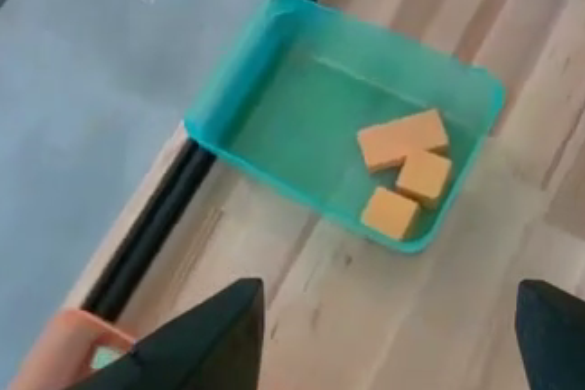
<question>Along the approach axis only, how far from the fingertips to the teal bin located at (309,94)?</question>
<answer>0.36 meters</answer>
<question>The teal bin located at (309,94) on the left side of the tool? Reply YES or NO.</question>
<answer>YES</answer>
